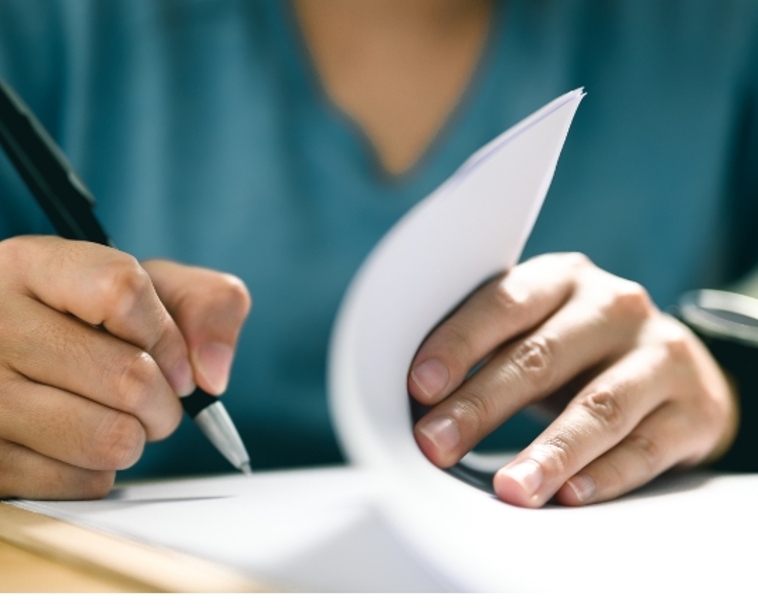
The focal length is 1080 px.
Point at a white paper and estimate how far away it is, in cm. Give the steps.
Pixel: (391, 470)
Opposite edges: (23, 504), (753, 482)
Apparent span = √((753 - 23)² + (504 - 482)²) = 730 px
Physical span ≈ 23.3 cm
Depth = focal length × physical span / apparent span = 1080 × 23.3 / 730 = 34.5 cm
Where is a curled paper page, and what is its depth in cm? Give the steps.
Pixel: (434, 279)
Opposite edges: (341, 440), (576, 89)
Apparent span = √((576 - 341)² + (440 - 89)²) = 422 px
Physical span ≈ 13.7 cm
Depth = focal length × physical span / apparent span = 1080 × 13.7 / 422 = 35.1 cm
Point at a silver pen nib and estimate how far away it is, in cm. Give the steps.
Pixel: (224, 435)
Opposite edges: (205, 408), (248, 473)
Apparent span = √((248 - 205)² + (473 - 408)²) = 78 px
Physical span ≈ 2.8 cm
Depth = focal length × physical span / apparent span = 1080 × 2.8 / 78 = 38.8 cm
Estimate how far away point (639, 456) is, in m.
0.40
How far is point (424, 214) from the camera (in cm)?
34.5
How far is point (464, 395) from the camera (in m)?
0.38
